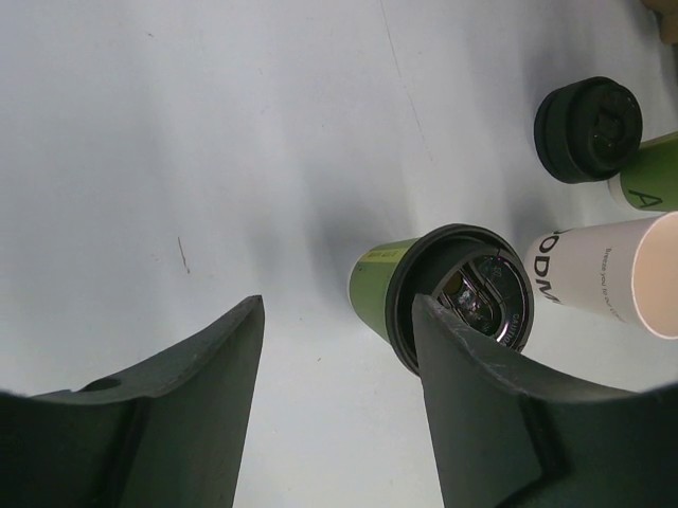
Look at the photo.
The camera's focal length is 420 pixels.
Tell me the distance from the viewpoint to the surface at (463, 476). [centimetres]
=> About 9.4 centimetres
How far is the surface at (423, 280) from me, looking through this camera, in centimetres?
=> About 20.8 centimetres
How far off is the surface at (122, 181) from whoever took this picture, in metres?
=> About 0.264 metres
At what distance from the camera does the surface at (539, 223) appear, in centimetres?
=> About 37.8 centimetres
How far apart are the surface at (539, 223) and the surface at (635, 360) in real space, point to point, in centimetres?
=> About 19.1 centimetres
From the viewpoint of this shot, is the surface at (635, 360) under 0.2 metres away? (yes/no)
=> No
